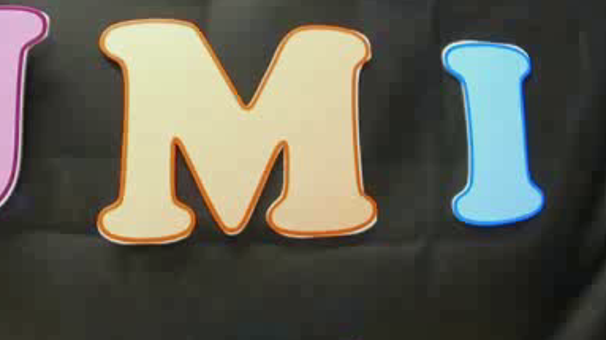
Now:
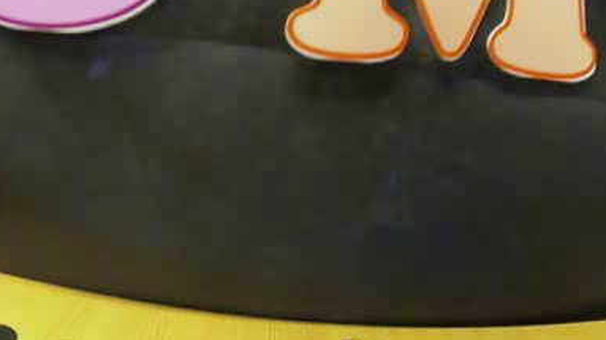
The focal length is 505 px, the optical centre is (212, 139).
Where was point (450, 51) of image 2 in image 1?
[232, 227]
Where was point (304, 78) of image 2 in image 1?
[120, 255]
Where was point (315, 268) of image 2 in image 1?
out of view
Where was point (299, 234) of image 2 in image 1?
out of view
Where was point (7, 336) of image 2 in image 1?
out of view
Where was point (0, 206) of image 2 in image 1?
out of view
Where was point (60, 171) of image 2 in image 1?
out of view
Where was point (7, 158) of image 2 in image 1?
out of view
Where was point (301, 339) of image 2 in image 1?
out of view
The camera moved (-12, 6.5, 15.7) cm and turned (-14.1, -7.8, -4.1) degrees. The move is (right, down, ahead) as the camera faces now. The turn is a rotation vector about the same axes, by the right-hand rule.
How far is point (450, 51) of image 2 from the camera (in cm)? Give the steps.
Same point in image 1: (232, 227)
Lens distortion: too large to triangulate
Estimated depth ≈ 42.5 cm
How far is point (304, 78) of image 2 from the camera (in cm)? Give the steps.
Same point in image 1: (120, 255)
Lens distortion: too large to triangulate
Estimated depth ≈ 44.7 cm
